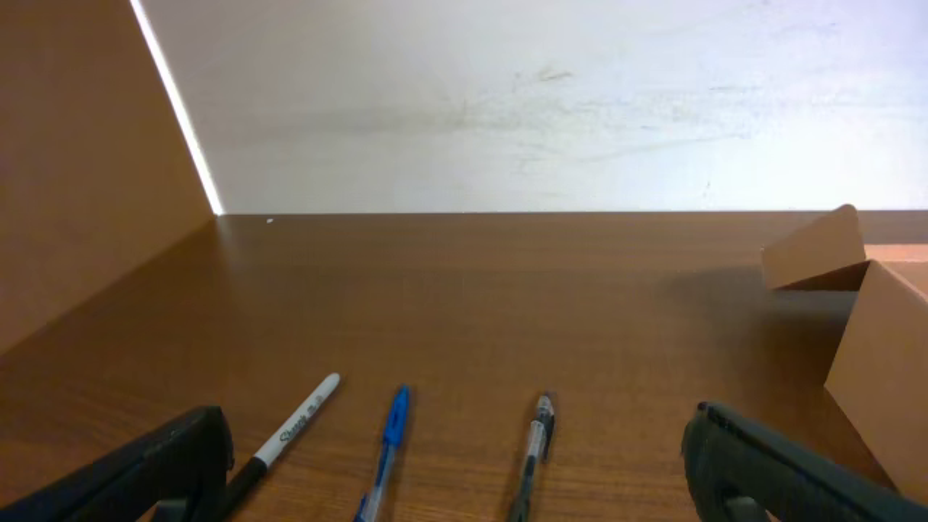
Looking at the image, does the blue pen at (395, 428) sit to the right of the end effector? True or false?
False
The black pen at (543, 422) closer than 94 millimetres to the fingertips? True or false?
False
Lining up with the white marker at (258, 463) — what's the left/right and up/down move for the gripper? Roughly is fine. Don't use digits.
Left by one hundred thirty-two millimetres; down by one hundred seventy-five millimetres
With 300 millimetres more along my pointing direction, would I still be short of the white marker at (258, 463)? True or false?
False
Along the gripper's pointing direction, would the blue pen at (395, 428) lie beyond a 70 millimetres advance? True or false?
True
